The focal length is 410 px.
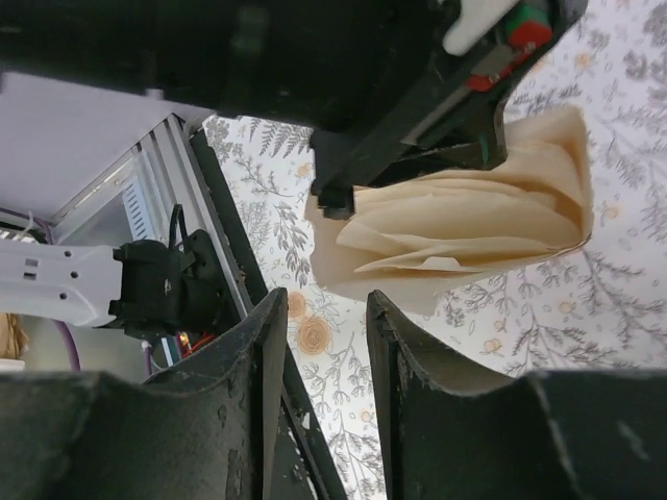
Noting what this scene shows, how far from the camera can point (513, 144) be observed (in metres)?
0.192

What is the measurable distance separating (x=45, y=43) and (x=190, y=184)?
0.495 metres

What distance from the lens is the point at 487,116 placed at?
0.501 feet

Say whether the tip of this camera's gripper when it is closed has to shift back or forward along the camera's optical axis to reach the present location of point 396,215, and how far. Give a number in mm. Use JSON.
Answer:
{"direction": "forward", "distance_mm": 73}

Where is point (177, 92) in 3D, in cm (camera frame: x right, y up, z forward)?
(-4.0, 4.1, 10.6)

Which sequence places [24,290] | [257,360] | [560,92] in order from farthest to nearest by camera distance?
[560,92] → [24,290] → [257,360]

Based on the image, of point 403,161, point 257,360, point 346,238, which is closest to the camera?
point 257,360

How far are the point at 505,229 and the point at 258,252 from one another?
0.322 meters

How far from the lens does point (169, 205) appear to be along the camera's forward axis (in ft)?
1.857

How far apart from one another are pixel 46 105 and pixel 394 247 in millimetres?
540

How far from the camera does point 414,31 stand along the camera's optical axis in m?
0.097

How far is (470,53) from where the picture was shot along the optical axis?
0.286 ft

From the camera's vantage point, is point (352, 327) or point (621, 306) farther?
point (352, 327)

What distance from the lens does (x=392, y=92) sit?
0.105 m

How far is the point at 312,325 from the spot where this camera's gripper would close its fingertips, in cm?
29.1

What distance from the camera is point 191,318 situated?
427 millimetres

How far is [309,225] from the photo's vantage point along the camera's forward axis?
46.5cm

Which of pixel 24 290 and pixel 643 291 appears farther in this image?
pixel 643 291

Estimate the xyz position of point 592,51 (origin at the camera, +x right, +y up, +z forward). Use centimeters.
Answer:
(24.6, 18.8, 38.0)

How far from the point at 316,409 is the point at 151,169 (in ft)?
1.389

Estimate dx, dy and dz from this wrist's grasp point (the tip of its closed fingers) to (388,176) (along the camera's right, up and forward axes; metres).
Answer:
(0.027, 0.050, 0.028)

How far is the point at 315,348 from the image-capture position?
426mm

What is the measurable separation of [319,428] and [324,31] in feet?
1.251

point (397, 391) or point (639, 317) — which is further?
point (639, 317)

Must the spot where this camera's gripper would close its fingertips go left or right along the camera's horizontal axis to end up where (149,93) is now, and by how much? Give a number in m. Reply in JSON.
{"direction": "left", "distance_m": 0.045}

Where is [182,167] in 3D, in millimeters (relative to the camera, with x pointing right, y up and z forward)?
(-211, 119, 577)

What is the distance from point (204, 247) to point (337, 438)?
27.4 centimetres
